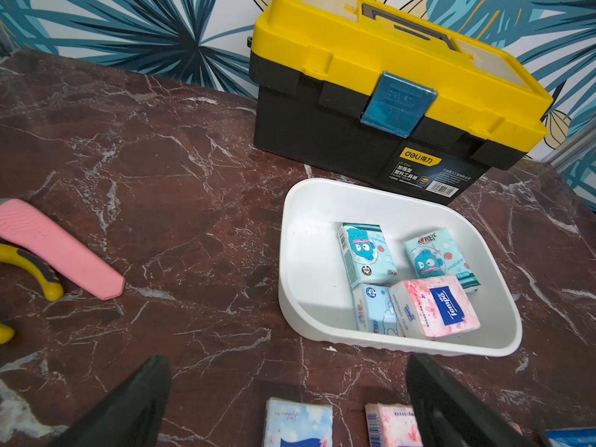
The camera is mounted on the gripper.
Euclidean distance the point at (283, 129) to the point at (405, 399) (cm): 32.8
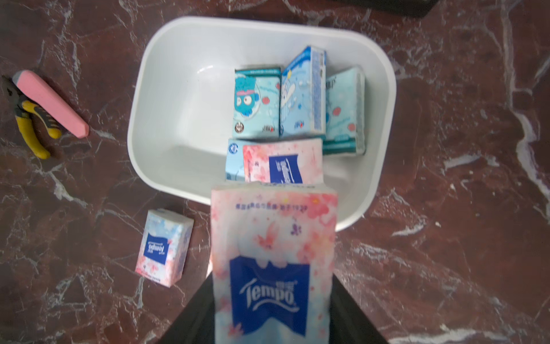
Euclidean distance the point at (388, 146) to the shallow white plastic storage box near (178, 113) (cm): 26.0
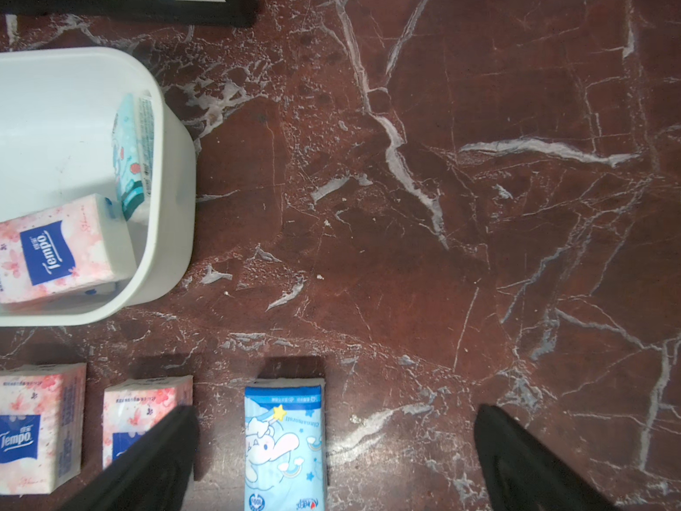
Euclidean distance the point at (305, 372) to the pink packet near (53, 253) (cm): 18.0
